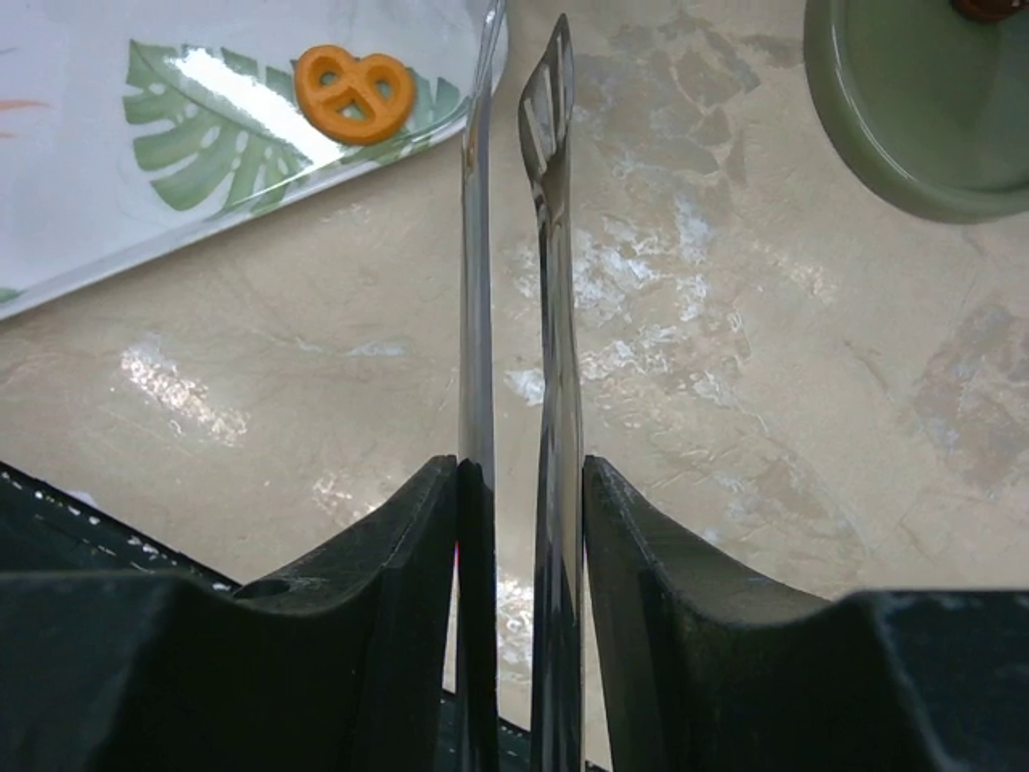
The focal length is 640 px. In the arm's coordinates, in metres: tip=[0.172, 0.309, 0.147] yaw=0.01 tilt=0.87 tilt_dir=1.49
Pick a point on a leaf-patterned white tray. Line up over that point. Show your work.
Leaf-patterned white tray: pixel (155, 129)
Spot straight below the gripper: (491, 431)
Offset right in the picture ~ -0.134 m
Offset up in the picture ~ 0.121 m
Picture right, in the arm's axes = (cos(yaw), sin(yaw)) = (cos(0.01), sin(0.01)) = (1.000, 0.010)
Picture up, in the arm's axes = (-sin(yaw), cos(yaw)) = (-0.010, 1.000)
Move = offset right * picture right + offset up * picture up = -0.134 * (1.000, 0.010) + 0.121 * (-0.010, 1.000) = (-0.135, 0.120) m
Goal = tip + move = (0.172, 0.309) + (-0.135, 0.120) = (0.037, 0.429) m
Length of the move = sqrt((-0.135)**2 + 0.120**2) = 0.181 m
Lined up before moving (within 0.02 m)? 0.181 >= 0.02, so no
